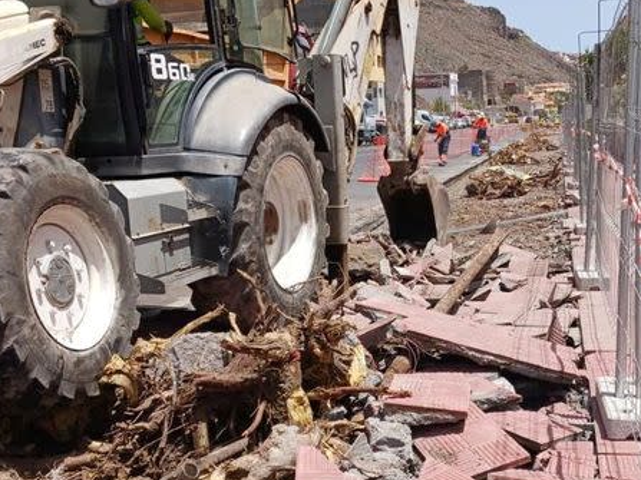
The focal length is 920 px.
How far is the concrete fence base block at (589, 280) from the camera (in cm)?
844.5
